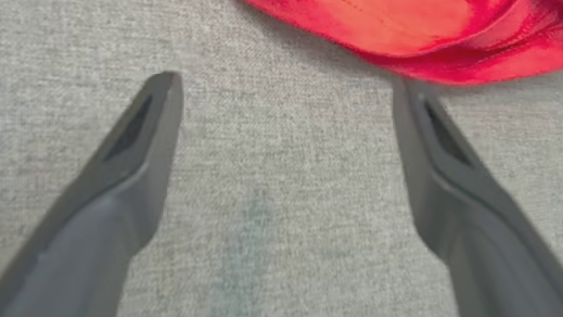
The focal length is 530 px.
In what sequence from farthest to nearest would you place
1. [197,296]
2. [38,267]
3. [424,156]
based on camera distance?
[197,296]
[424,156]
[38,267]

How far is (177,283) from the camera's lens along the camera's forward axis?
0.405 feet

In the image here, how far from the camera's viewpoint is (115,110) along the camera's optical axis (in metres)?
0.12

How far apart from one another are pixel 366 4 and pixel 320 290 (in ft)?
0.26

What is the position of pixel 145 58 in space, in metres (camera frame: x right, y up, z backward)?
(-0.033, 0.024, -0.126)

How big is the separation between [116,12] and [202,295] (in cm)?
6.9

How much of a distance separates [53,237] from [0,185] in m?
0.04

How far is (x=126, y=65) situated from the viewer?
0.12 metres

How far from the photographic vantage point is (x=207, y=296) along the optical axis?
127mm

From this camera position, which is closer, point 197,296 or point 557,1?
point 197,296

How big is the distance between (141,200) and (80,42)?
52 millimetres

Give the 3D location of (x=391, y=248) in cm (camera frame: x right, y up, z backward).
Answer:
(3.2, -2.5, -16.0)

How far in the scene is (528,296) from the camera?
0.07m

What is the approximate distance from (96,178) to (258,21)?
0.08 m

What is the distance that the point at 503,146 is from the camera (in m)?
0.20

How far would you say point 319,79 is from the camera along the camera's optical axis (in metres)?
0.16

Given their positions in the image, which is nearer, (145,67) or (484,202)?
(484,202)

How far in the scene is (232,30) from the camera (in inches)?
5.58

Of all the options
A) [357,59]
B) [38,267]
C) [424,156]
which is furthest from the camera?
[357,59]

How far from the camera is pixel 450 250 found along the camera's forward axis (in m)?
0.09

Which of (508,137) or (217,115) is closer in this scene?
(217,115)

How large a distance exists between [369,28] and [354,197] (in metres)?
0.05

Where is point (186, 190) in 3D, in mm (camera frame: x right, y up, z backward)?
(-22, -7, -128)
